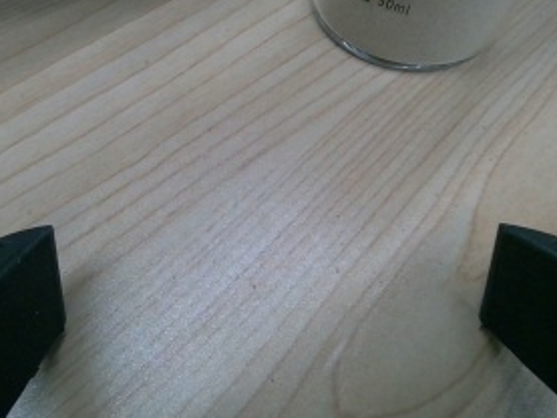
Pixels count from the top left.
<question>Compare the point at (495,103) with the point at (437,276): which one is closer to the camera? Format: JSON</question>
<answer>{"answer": "point at (437,276)"}</answer>
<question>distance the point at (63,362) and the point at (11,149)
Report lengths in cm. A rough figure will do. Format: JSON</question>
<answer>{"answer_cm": 6}</answer>
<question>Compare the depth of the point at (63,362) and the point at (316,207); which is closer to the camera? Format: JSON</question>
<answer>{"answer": "point at (63,362)"}</answer>
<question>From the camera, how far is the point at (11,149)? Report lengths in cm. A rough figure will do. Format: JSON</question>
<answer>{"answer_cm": 10}</answer>
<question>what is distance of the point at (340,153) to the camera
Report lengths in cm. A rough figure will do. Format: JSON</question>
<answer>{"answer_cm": 12}</answer>
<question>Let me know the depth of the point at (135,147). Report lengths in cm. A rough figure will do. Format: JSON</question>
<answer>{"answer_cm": 11}</answer>
